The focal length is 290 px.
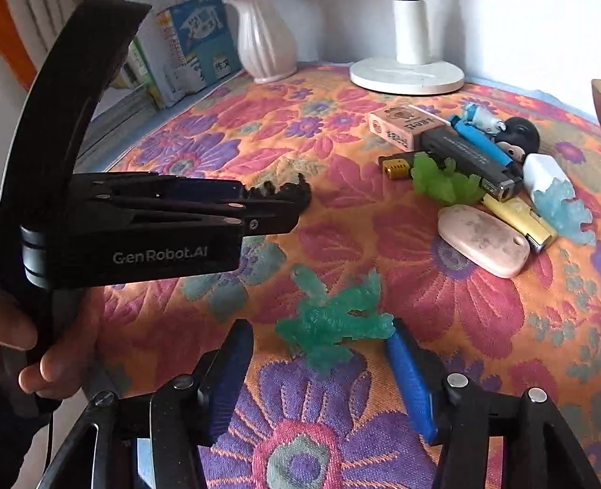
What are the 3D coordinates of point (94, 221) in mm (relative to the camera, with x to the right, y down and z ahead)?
(-63, -7, 70)

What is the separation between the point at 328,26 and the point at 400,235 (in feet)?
1.54

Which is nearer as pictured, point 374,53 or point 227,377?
point 227,377

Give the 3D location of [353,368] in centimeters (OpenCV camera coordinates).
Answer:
(2.1, 5.2, 11.0)

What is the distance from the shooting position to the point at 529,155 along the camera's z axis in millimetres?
142

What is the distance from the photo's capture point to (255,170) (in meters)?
0.23

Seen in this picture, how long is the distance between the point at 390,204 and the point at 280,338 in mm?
103

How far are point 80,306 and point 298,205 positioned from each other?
0.426 ft

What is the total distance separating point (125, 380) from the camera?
123mm

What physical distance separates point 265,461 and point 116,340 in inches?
4.56

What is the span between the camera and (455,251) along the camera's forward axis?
138 mm

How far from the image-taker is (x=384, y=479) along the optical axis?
7.6 cm

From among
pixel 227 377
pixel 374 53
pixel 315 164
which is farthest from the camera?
pixel 374 53

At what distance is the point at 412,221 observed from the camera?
0.515 ft

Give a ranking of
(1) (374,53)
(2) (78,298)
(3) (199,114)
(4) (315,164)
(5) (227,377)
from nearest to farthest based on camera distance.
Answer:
1. (5) (227,377)
2. (2) (78,298)
3. (4) (315,164)
4. (3) (199,114)
5. (1) (374,53)

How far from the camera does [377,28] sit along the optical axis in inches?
14.48

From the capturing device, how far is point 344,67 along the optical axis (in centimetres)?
38.0

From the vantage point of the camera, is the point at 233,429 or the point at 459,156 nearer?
the point at 233,429

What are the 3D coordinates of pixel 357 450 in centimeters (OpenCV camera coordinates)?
(2.1, 7.8, 8.6)

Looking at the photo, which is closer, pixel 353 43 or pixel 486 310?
pixel 486 310

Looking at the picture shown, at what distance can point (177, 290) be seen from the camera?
0.519 feet

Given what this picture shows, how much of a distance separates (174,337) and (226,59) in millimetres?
620

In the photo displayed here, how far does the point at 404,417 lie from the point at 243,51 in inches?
18.95
